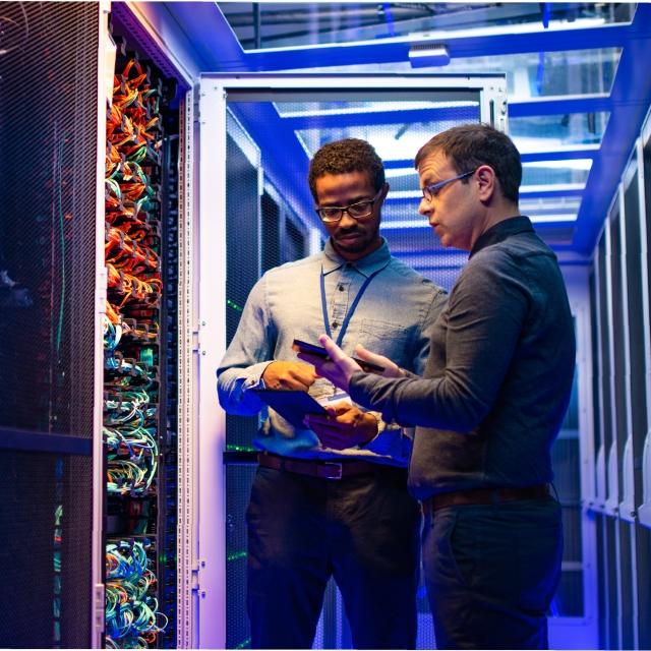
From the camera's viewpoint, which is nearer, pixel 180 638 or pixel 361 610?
pixel 361 610

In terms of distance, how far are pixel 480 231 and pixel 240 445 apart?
1647mm

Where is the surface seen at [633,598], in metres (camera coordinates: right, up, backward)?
(1.86, -1.65, -5.74)

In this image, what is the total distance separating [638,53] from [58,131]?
2749 millimetres

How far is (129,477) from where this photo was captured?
329 centimetres

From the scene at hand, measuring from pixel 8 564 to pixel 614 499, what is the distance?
547 cm

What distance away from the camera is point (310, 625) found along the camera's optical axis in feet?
8.55

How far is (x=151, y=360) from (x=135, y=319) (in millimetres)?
157

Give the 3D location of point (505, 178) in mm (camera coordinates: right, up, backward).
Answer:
(403, 330, -2131)

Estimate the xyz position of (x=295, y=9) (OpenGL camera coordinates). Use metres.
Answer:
(-0.15, 1.63, -4.89)

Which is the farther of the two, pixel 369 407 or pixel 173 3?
pixel 173 3

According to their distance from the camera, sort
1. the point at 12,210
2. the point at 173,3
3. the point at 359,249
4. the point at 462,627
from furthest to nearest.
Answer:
the point at 173,3 > the point at 359,249 > the point at 12,210 > the point at 462,627

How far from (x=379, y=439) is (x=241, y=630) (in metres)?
1.29

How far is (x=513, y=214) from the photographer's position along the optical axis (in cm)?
213

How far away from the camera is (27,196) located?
239 centimetres

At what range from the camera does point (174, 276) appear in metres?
3.57

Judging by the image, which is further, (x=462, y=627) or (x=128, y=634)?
(x=128, y=634)

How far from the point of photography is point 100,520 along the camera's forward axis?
2.61 m

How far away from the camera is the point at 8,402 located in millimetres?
2223

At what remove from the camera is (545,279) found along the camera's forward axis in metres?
2.01

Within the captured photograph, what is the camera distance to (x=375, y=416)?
8.32 ft

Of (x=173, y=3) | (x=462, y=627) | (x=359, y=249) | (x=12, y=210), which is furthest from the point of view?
(x=173, y=3)

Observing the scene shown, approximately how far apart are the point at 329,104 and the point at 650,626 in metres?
3.22
